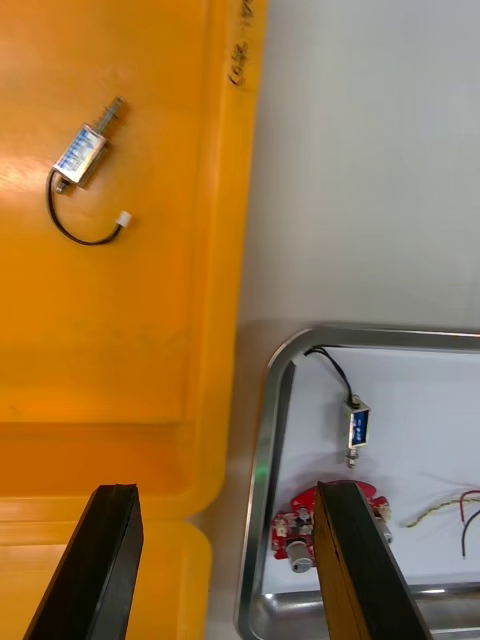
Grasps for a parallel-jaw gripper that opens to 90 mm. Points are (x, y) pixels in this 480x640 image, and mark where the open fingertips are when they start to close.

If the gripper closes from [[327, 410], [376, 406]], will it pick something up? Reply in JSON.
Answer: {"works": true}

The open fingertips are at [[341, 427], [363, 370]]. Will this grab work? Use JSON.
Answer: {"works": false, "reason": "finger_hits_object"}

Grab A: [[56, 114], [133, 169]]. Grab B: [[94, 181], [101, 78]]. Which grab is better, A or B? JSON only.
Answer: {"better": "A", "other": "finger_hits_object"}

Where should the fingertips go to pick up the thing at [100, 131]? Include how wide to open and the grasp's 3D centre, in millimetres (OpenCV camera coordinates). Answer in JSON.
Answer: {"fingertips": [[68, 119], [124, 162]], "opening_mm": 36, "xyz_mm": [-74, -94, 218]}

